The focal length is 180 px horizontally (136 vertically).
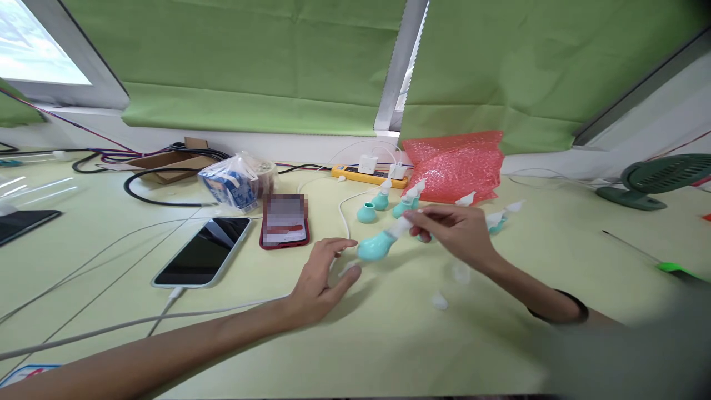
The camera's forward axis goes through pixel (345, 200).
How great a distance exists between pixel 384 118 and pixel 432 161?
0.252m

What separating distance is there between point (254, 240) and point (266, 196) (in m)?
0.117

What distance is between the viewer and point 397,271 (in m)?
0.270

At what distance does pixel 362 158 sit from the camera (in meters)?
0.462

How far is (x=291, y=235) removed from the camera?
30.4cm

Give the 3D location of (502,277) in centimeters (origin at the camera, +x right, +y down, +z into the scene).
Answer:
(15.1, 9.8, 17.0)

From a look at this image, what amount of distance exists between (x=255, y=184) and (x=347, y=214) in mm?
199

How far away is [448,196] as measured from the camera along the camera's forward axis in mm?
424

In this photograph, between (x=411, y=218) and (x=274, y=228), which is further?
(x=274, y=228)

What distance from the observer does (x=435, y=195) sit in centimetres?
43.1

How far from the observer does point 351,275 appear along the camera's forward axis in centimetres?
18.9

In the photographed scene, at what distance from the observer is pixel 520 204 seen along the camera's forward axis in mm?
310

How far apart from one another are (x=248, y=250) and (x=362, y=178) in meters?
0.351

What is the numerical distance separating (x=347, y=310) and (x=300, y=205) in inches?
9.90

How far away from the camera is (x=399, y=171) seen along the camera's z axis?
46.8 centimetres

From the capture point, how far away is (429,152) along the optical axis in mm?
464

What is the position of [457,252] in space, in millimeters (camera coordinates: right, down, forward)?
(106, 65, 168)

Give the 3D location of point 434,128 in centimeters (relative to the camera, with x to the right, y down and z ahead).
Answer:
(25.2, -27.1, 50.2)

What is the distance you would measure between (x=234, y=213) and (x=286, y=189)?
0.141 metres
